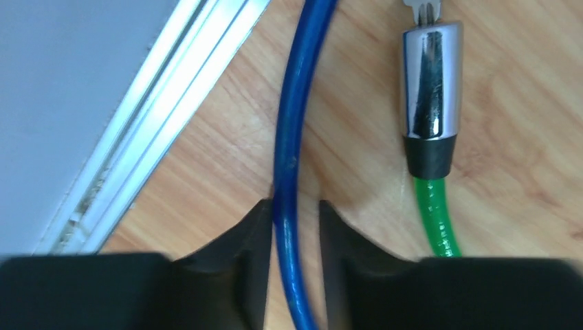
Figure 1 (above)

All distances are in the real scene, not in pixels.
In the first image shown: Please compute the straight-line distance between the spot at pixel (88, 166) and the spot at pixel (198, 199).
6.6 centimetres.
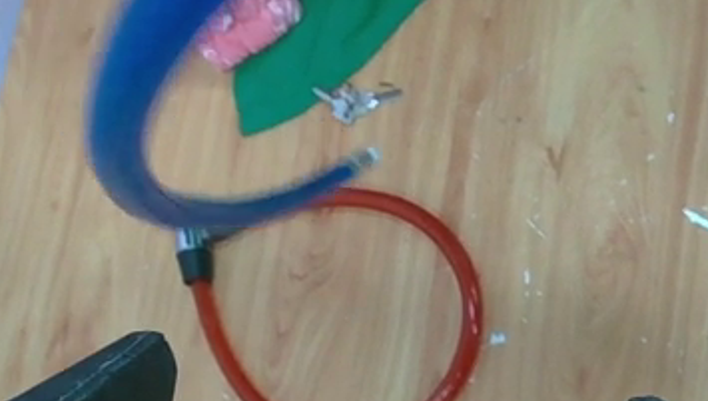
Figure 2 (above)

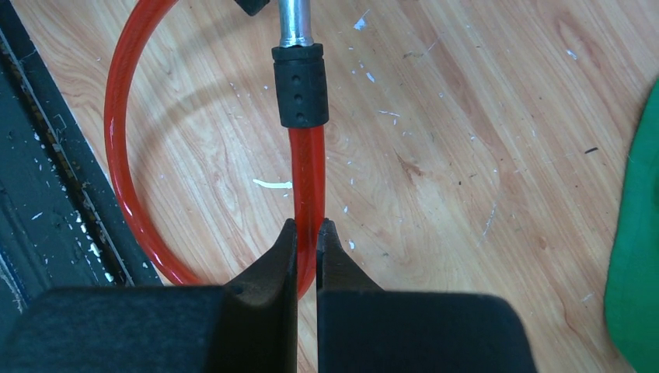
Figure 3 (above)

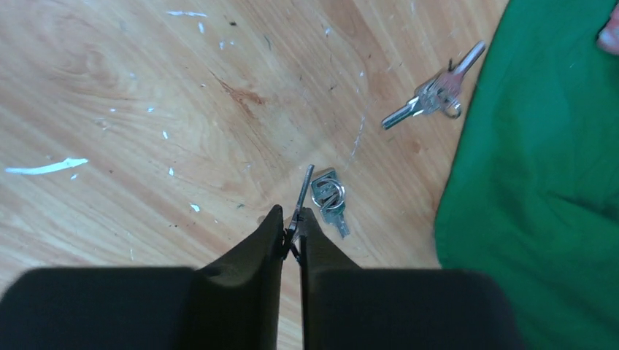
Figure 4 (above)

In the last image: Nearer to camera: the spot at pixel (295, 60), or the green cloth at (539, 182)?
The spot at pixel (295, 60).
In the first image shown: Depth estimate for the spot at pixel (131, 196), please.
16.9 centimetres.
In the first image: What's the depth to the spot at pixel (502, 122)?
12.5 centimetres.
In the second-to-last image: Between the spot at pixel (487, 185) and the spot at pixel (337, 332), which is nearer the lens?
The spot at pixel (337, 332).
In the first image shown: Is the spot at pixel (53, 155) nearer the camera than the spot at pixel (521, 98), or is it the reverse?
The spot at pixel (521, 98).
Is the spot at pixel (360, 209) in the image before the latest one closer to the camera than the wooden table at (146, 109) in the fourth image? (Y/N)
N.
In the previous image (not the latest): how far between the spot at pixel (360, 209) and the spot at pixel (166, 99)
16.8 centimetres.
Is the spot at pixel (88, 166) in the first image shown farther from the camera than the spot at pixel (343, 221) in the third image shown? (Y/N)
N.
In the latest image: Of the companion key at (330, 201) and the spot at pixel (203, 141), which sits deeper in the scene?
The companion key at (330, 201).
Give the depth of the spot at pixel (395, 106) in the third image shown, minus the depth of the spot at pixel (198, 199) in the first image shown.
8.7 centimetres.
